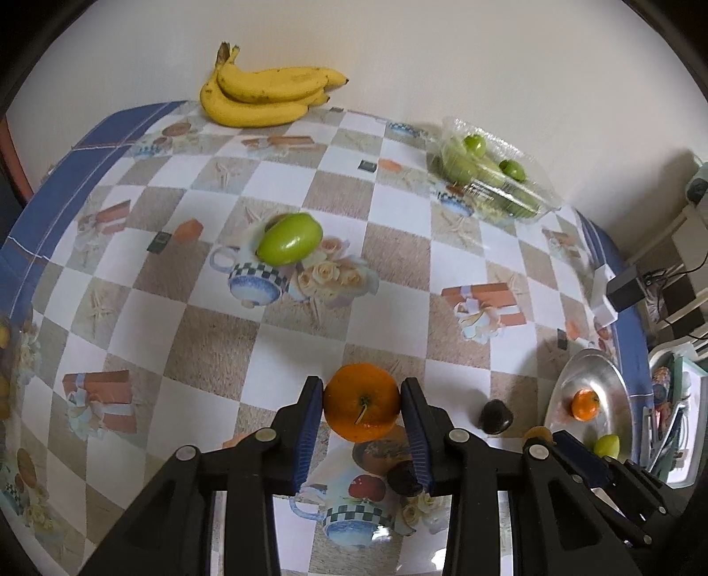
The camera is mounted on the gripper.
Would you say point [275, 484] or point [463, 353] is farther from the camera?
Answer:
Probably point [463, 353].
Point [563, 263] is how far from the camera in millimeters?
Answer:
The camera is 318 millimetres from point [563, 263].
What's the depth to point [172, 250] in millimeters?
Answer:
Its depth is about 203 millimetres.
Is the camera closer to point [192, 303] than to point [540, 322]?
Answer:
yes
If I'm looking through this camera, how far away is point [163, 147] in millimeters?
Answer:
Close to 252 millimetres.
Distance, point [163, 147] to point [540, 322] in millimeters?
Answer:
About 531 millimetres.
